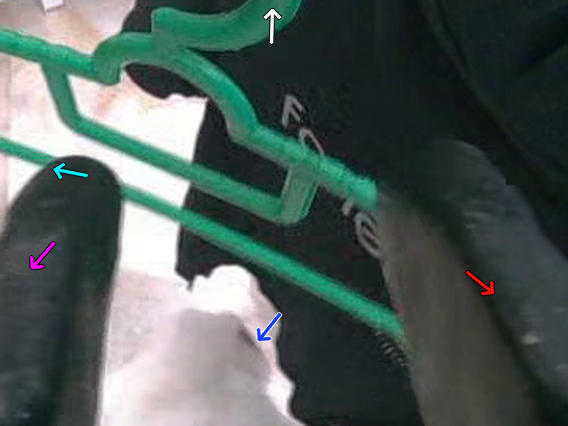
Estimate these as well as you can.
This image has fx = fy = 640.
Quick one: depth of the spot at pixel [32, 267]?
6.9 cm
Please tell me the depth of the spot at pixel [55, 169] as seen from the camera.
9.5 cm
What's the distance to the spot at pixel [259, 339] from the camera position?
90.0 cm
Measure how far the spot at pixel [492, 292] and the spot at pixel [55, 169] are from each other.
6.3 cm
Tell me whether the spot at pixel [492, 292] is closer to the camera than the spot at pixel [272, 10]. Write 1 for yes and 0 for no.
1
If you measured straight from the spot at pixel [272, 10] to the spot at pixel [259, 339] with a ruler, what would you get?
81.7 cm
